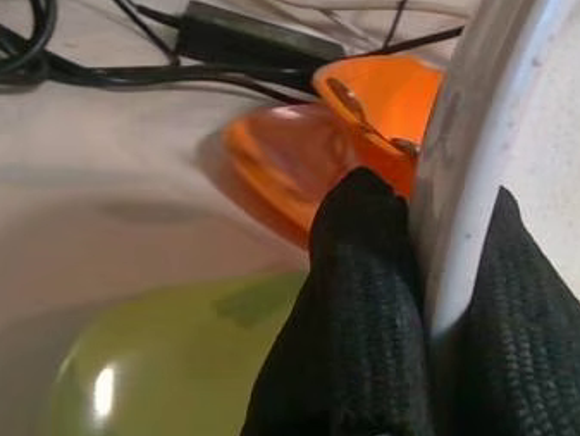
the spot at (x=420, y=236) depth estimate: 0.071 metres
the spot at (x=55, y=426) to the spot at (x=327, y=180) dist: 0.230 metres
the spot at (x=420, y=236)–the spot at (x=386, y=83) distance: 0.404 metres
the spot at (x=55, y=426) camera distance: 0.199 metres
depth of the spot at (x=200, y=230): 0.334 metres
